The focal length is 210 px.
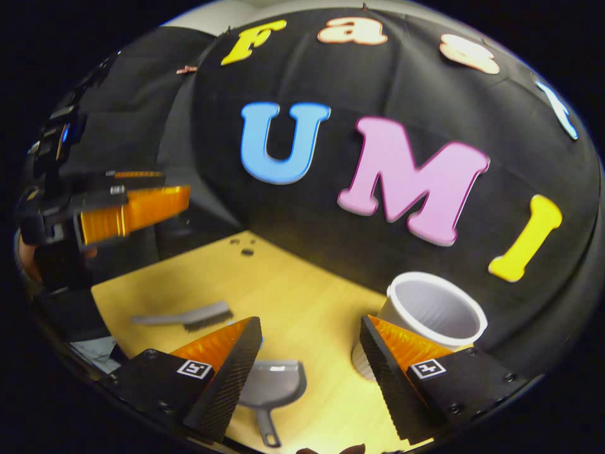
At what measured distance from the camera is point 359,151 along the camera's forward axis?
1.672ft

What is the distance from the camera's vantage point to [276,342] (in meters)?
0.427

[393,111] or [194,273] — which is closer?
[393,111]

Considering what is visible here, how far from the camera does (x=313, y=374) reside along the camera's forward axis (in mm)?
339

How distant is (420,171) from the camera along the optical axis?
1.430 feet

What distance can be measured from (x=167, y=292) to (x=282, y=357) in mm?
404

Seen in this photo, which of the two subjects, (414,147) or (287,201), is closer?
(414,147)

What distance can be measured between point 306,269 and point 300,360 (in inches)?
17.53

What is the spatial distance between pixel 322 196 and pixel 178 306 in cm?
58.4

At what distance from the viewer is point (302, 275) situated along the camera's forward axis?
0.743 meters

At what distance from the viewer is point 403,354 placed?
8.0 cm

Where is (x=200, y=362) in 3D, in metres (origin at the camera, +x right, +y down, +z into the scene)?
(-0.053, 0.077, 0.070)

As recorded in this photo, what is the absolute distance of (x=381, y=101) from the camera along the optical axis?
0.407 meters

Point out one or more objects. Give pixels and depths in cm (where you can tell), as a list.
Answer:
- pale wooden desk (289, 296): 61.5 cm
- white ribbed bin (432, 312): 36.1 cm
- grey broom (188, 315): 38.2 cm
- grey dustpan (270, 389)

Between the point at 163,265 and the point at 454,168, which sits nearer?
the point at 454,168

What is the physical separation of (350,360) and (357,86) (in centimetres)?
82.5

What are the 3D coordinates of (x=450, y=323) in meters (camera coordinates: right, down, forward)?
(0.319, 0.237, 0.302)

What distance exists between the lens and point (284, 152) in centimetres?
63.0
